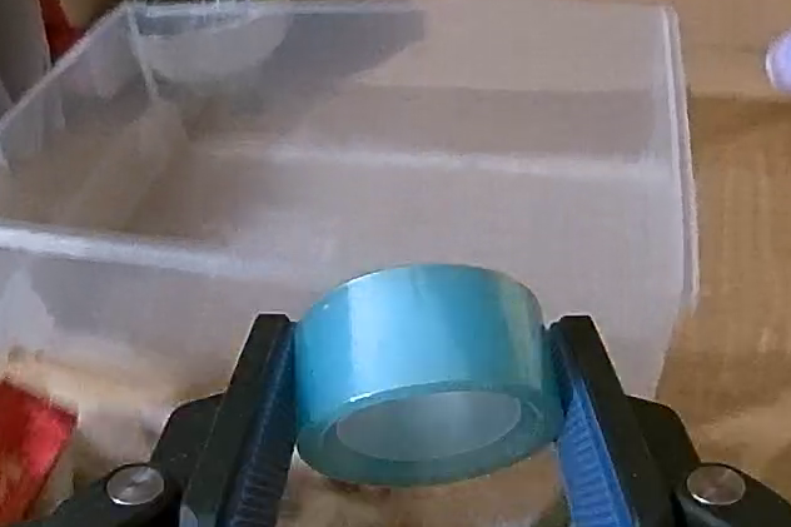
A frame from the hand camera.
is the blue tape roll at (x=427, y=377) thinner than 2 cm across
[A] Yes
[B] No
B
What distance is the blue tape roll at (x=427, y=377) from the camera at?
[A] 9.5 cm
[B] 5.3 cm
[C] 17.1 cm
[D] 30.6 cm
A
